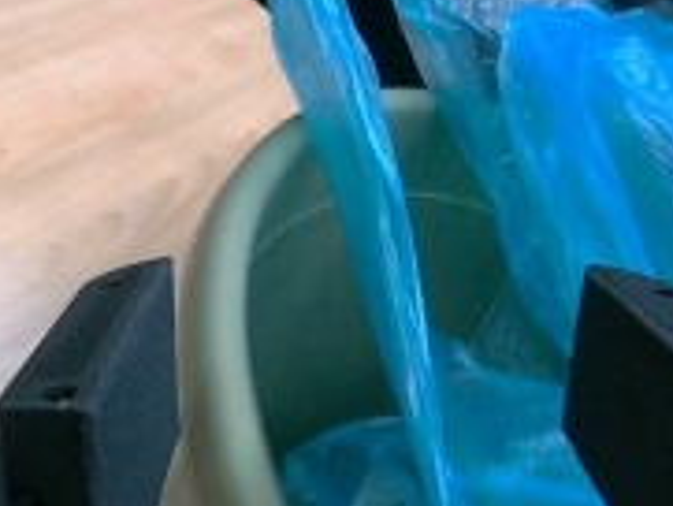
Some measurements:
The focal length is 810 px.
What distance separates pixel (98, 184) from the camera? A rough figure will do. Write numbers in words. Forty-two centimetres.
Which is farther out, pixel (585, 113) or pixel (395, 228)? Pixel (585, 113).
distance camera pixel (593, 414)
A rough figure will do. Write numbers in words. Ten centimetres.
